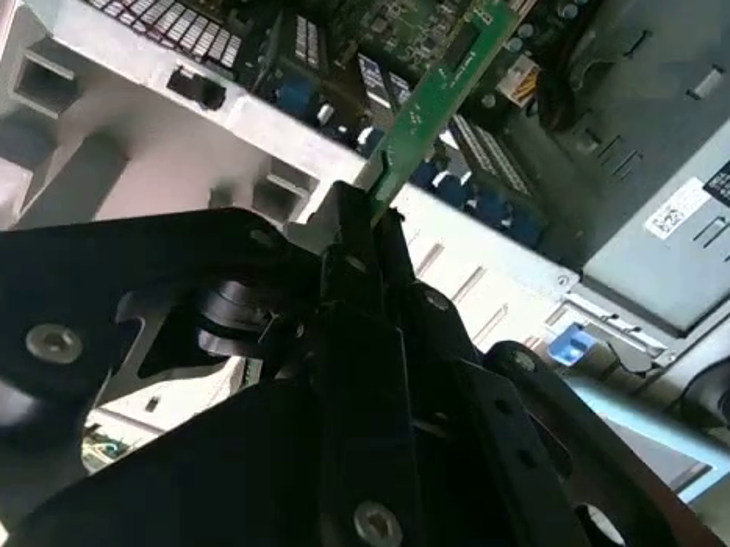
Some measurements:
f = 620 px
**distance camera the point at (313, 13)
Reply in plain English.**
The depth of the point at (313, 13) is 34 centimeters.

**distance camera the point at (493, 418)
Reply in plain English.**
The depth of the point at (493, 418) is 9 centimeters.

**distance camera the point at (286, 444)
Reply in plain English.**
The depth of the point at (286, 444) is 8 centimeters.

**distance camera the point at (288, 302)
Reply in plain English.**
The depth of the point at (288, 302) is 12 centimeters.

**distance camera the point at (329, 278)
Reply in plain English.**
The depth of the point at (329, 278) is 12 centimeters.

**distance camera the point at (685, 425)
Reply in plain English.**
The depth of the point at (685, 425) is 56 centimeters.

